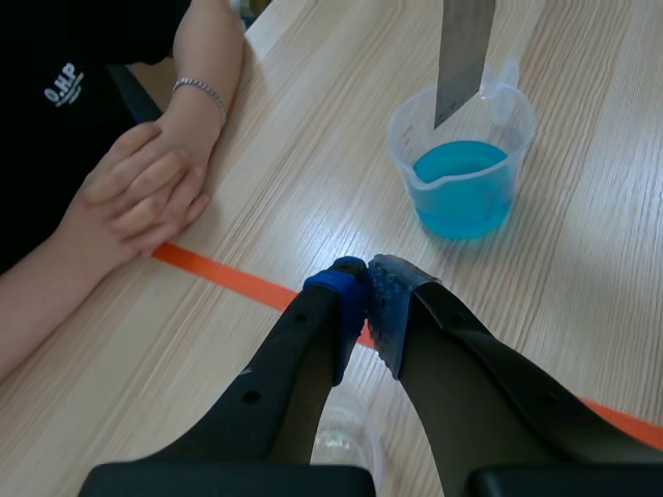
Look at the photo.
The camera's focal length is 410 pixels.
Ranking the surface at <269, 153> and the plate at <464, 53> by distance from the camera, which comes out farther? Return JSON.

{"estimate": "surface at <269, 153>"}

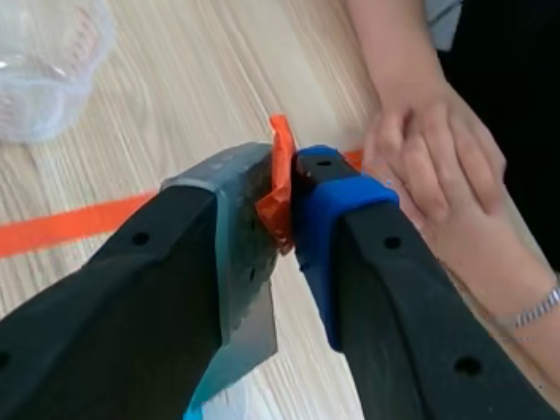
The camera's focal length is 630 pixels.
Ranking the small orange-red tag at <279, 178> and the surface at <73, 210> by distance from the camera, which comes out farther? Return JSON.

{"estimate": "surface at <73, 210>"}

